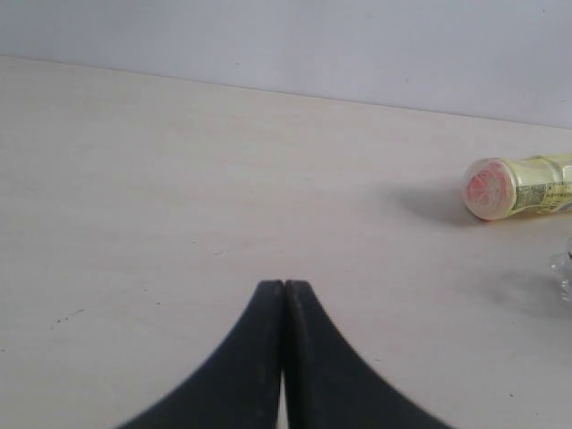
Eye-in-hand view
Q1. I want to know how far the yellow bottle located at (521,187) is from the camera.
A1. Looking through the camera, the yellow bottle located at (521,187) is about 0.434 meters away.

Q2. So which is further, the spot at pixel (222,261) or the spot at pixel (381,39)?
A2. Comparing the spot at pixel (222,261) with the spot at pixel (381,39), the object at greater depth is the spot at pixel (381,39).

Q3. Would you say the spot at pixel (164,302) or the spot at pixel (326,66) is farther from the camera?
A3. Ranking the spot at pixel (164,302) and the spot at pixel (326,66) by depth, the farther comes out as the spot at pixel (326,66).

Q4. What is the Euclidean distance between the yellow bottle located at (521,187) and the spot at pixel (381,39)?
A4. As the crow flies, the yellow bottle located at (521,187) to the spot at pixel (381,39) is 0.296 meters.

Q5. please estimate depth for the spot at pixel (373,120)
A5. The image puts the spot at pixel (373,120) at a depth of 0.626 meters.

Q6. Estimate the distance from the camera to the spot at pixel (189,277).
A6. Along the camera's viewing axis, the spot at pixel (189,277) is 0.353 meters out.

